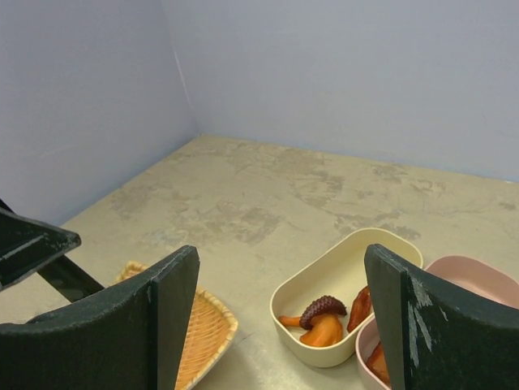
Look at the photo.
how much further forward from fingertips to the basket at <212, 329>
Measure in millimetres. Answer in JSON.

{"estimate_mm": 79}

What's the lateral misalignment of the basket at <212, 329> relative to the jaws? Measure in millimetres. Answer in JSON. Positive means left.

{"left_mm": 79}

